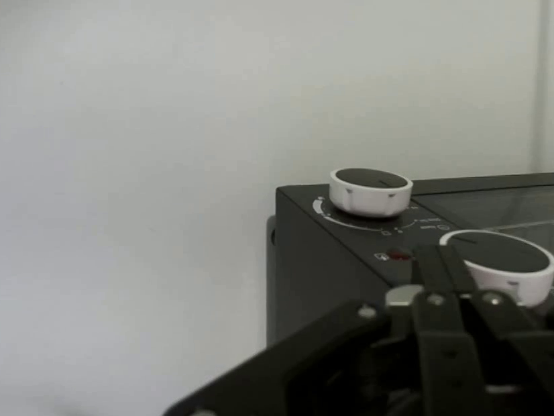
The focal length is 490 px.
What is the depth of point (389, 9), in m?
0.302
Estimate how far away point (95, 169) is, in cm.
24.4
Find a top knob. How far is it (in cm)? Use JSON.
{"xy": [369, 191], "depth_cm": 22.7}
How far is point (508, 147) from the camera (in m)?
0.375
